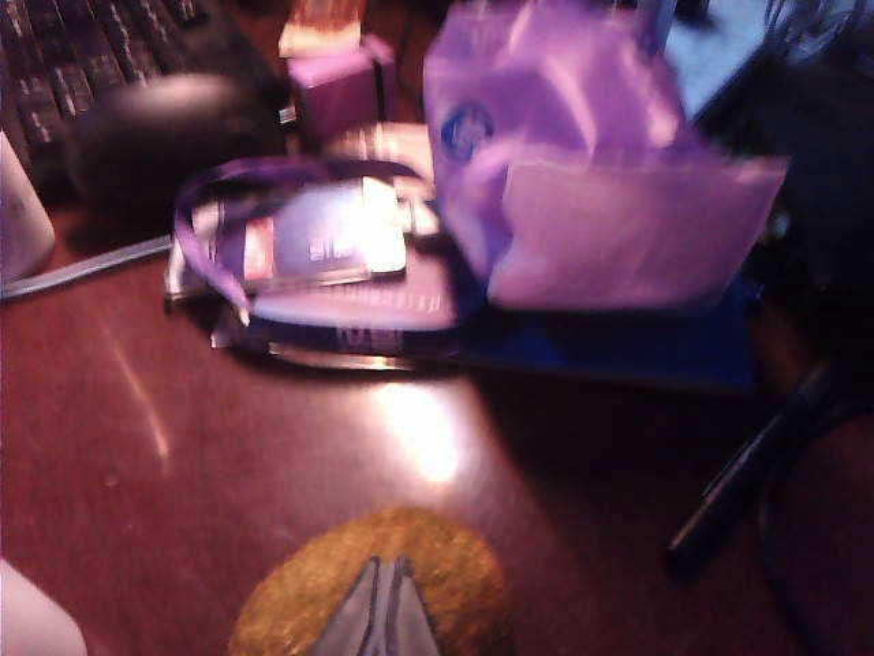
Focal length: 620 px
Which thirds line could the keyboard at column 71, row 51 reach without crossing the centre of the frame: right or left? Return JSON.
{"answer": "left"}
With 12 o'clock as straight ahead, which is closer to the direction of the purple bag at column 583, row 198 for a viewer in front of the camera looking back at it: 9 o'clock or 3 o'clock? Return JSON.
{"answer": "9 o'clock"}
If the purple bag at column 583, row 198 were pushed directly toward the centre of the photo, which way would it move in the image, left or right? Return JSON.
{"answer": "left"}
